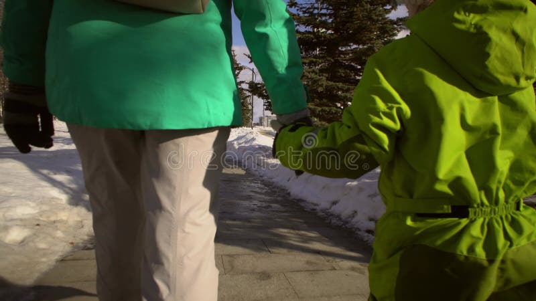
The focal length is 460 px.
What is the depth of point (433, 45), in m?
1.156
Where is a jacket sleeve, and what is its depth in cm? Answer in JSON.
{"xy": [349, 133], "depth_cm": 119.6}
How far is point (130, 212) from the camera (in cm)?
134.0
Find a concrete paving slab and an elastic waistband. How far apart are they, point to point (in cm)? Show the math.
Concrete paving slab: at (274, 263), depth ≈ 214.2 cm
Elastic waistband: at (451, 209), depth ≈ 115.0 cm
Gap in the image plane ≈ 57.3 cm
Depth gap = 214.2 - 115.0 = 99.2 cm
Straight-line distance = sqrt(gap in the image plane^2 + depth gap^2) = sqrt(57.3^2 + 99.2^2) = 114.6 cm
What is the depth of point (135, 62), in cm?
119.9
